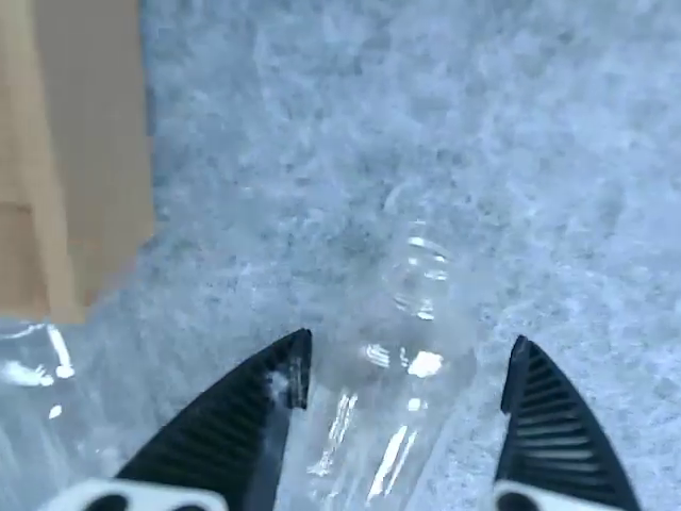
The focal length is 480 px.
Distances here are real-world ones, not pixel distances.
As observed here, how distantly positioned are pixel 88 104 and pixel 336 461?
140mm

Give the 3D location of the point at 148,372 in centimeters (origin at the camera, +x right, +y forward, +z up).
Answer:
(-6.7, 15.8, -3.8)

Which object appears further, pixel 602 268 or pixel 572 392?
pixel 602 268

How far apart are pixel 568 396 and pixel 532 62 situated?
2.80 inches

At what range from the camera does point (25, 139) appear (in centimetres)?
7.6

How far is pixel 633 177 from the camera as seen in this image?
0.116m

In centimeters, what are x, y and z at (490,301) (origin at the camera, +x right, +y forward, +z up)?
(3.9, 13.5, -1.3)

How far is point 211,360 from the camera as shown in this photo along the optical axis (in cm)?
15.4

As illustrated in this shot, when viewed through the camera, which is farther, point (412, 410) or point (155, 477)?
point (412, 410)

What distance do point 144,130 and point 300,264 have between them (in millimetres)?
52

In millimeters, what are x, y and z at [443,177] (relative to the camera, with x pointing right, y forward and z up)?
(22, 119, 20)

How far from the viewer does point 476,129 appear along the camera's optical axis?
11.3 cm

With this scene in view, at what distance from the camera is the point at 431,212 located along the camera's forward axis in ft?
0.405

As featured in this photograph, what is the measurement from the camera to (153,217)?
127mm

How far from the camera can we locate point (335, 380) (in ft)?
0.508

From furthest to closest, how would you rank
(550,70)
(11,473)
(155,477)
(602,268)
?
(11,473) > (602,268) > (550,70) > (155,477)

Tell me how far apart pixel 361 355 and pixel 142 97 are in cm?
9.3

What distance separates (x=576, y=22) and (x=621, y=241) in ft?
0.181

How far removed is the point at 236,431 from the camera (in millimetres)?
91

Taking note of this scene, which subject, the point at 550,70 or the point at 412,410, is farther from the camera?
the point at 412,410

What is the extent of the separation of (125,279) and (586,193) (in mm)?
128

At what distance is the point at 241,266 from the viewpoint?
13.6 cm

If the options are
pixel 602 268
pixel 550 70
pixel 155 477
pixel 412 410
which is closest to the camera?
pixel 155 477
